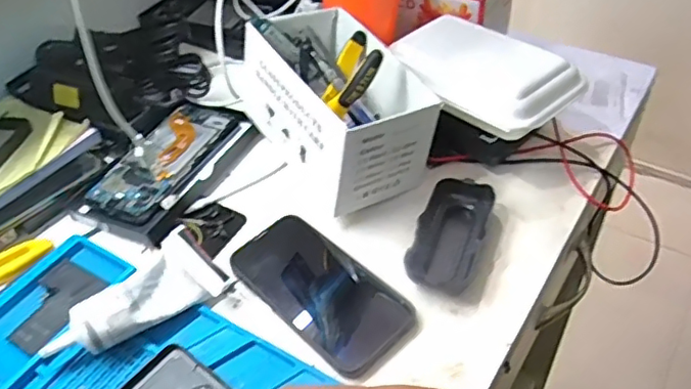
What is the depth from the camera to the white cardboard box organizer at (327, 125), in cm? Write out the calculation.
Edges: (256, 18), (405, 192)
Actual span parallel to the image plane ~ 21.0 cm
Span in the image = sqrt((405 - 256)**2 + (192 - 18)**2) = 229 px
Focal length ~ 600 px
Distance = focal length * actual span / span in the image = 600 * 21.0 / 229 = 55.0 cm
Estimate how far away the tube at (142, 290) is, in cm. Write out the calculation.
Edges: (43, 357), (196, 242)
Actual span parallel to the image plane ~ 14.2 cm
Span in the image = sqrt((196 - 43)**2 + (357 - 242)**2) = 191 px
Distance = focal length * actual span / span in the image = 600 * 14.2 / 191 = 44.6 cm
